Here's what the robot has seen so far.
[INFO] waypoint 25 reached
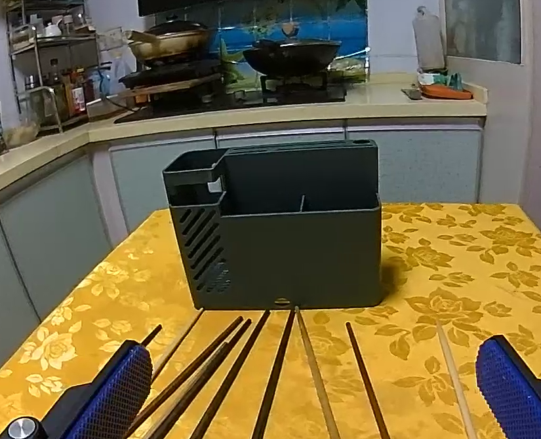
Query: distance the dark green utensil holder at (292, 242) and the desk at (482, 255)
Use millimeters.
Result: About 265 millimeters
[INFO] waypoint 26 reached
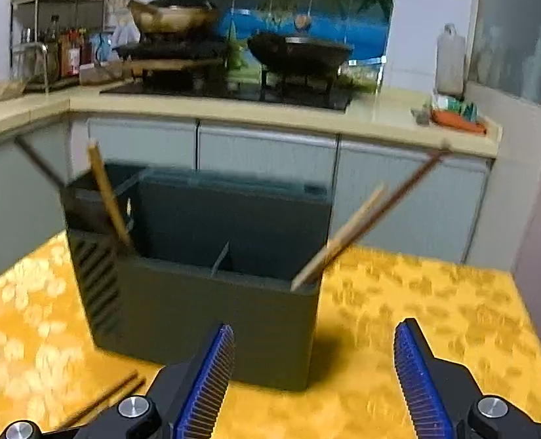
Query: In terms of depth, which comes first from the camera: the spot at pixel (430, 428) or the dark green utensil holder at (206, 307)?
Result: The spot at pixel (430, 428)
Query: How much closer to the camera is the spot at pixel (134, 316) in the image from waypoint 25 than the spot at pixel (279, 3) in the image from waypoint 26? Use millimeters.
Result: 895 millimeters
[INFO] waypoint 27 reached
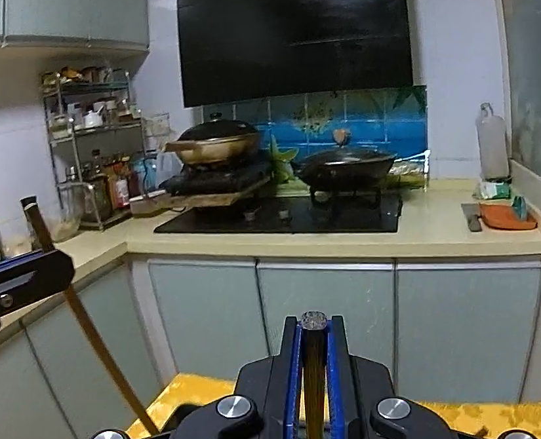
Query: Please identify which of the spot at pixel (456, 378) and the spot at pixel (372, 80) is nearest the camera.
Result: The spot at pixel (456, 378)
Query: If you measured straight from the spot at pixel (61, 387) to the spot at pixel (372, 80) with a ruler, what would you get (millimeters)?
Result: About 1306 millimeters
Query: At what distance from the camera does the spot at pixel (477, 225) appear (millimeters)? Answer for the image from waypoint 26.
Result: About 942 millimeters
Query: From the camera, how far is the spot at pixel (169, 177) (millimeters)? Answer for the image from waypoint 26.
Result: About 314 millimeters
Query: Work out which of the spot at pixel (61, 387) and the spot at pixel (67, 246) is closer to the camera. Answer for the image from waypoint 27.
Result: The spot at pixel (61, 387)
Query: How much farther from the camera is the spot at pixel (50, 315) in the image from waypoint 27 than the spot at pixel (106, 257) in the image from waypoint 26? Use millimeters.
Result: 610 millimeters
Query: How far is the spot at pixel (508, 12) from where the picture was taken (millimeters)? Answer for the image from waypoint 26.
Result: About 841 millimeters
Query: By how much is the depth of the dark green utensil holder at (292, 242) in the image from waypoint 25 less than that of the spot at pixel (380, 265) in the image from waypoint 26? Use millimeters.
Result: 130 millimeters
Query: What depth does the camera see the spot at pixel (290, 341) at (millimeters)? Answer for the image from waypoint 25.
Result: About 378 millimeters
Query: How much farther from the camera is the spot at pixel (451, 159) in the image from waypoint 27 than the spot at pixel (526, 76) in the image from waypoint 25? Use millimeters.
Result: 657 millimeters
